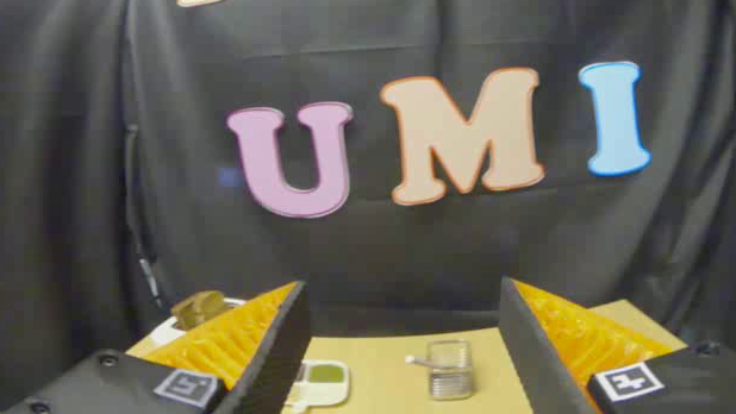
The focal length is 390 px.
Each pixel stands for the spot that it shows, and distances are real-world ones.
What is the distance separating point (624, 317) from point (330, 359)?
0.633 meters

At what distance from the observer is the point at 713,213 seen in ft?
2.546

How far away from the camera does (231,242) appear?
3.010 ft

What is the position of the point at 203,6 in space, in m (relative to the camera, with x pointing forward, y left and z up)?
(0.796, 0.437, 0.544)

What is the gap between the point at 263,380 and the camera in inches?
3.80

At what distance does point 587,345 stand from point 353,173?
2.561 feet

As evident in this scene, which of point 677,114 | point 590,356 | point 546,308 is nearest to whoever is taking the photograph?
point 590,356

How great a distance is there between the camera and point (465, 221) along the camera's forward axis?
2.848 feet

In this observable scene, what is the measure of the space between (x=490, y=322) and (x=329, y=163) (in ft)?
1.967

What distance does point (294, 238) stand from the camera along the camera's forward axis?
903mm

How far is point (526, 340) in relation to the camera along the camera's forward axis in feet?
0.369

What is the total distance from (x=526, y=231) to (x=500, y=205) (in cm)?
10.2

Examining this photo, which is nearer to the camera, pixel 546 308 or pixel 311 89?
pixel 546 308

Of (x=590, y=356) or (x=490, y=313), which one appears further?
(x=490, y=313)

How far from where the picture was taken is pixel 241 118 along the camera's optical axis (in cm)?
85.0

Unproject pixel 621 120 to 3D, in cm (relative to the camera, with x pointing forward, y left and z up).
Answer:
(80.0, -62.5, 22.1)

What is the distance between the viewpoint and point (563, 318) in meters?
0.111

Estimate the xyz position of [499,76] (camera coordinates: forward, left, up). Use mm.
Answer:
(788, -292, 328)

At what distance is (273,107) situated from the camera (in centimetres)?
83.9

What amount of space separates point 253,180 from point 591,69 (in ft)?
2.841

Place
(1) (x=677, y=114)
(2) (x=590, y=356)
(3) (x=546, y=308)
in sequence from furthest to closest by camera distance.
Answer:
(1) (x=677, y=114), (3) (x=546, y=308), (2) (x=590, y=356)

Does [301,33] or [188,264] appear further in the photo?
[188,264]

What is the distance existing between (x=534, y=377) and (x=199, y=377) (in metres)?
0.093
